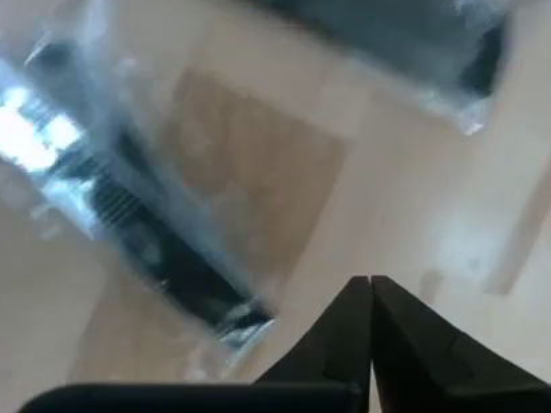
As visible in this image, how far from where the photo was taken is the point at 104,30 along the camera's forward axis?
0.323 ft

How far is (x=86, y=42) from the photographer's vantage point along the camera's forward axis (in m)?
0.098

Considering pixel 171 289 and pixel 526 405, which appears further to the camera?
pixel 171 289

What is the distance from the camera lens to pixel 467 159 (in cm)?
13.6

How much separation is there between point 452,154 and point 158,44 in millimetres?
91

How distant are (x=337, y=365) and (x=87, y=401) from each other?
0.117ft

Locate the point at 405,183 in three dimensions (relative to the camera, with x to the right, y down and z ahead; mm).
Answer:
(41, -7, 132)

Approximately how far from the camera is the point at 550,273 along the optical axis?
164 mm

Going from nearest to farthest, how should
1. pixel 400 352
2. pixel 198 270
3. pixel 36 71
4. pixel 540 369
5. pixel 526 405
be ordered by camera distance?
pixel 526 405 < pixel 400 352 < pixel 36 71 < pixel 198 270 < pixel 540 369

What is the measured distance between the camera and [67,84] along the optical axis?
9.9cm

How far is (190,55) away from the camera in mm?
105

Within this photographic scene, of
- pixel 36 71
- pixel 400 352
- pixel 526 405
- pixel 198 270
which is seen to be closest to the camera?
pixel 526 405

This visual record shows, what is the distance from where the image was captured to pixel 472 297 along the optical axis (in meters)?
0.153

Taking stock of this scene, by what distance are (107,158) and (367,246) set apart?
2.99 inches

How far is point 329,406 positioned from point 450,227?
0.400 ft

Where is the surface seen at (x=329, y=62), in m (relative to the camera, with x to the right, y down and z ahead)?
(0.015, -0.038, 0.115)

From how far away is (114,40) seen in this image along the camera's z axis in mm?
99

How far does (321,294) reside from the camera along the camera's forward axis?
0.432 ft

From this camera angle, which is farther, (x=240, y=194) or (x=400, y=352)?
(x=240, y=194)

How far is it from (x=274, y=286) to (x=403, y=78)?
71 mm

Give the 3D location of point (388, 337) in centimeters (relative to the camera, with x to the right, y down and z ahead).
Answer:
(2.2, 2.5, 8.1)

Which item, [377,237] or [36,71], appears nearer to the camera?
[36,71]

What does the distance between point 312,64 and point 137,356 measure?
89 millimetres
